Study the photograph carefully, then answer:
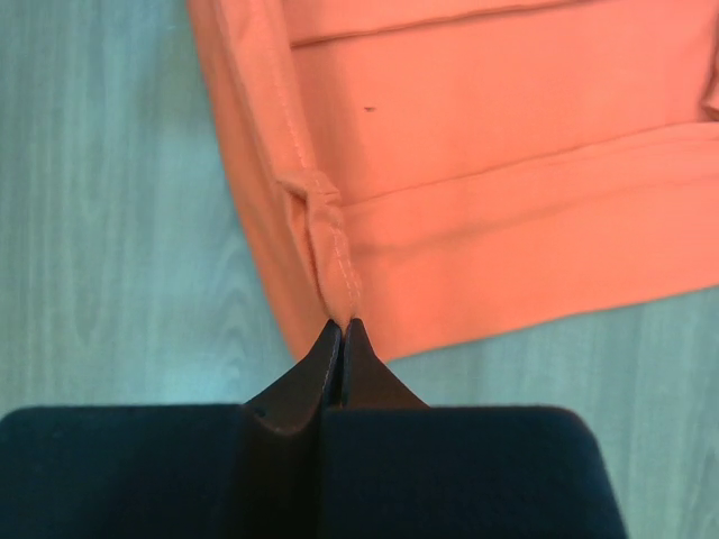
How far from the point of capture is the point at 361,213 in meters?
0.222

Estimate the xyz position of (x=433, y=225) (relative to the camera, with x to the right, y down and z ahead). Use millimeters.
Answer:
(36, -24, 226)

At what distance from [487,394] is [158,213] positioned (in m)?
0.195

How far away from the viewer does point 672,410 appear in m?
0.246

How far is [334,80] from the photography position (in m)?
0.220

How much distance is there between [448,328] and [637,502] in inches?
5.96

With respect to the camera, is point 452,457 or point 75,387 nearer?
point 452,457

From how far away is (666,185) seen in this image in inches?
9.21

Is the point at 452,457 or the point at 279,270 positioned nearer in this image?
the point at 452,457

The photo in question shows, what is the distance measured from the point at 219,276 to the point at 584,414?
0.210 m

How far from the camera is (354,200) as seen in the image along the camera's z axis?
0.225 m

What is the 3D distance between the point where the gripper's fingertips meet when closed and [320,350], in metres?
0.035

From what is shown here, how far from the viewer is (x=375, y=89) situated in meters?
0.222

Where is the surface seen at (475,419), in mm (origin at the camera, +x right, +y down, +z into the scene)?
(8, 11, 33)

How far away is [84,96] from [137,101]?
25 mm

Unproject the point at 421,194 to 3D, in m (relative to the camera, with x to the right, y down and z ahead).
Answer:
(0.030, -0.040, 0.226)

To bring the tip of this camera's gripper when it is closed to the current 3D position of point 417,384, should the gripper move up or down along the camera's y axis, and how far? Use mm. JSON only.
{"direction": "down", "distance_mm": 40}

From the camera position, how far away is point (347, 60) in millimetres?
220

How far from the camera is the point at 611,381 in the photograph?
242 mm

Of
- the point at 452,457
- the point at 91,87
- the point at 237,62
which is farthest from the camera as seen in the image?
the point at 91,87

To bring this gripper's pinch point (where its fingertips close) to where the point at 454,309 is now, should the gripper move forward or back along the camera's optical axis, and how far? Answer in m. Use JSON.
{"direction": "forward", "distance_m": 0.083}

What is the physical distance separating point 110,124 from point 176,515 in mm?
236

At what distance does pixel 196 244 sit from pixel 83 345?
0.078 meters

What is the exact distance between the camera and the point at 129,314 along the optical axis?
225mm

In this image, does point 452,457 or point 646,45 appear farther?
point 646,45

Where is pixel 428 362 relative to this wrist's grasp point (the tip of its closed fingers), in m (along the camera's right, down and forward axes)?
(0.041, 0.028, 0.086)

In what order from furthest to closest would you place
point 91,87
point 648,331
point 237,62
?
point 648,331 → point 91,87 → point 237,62
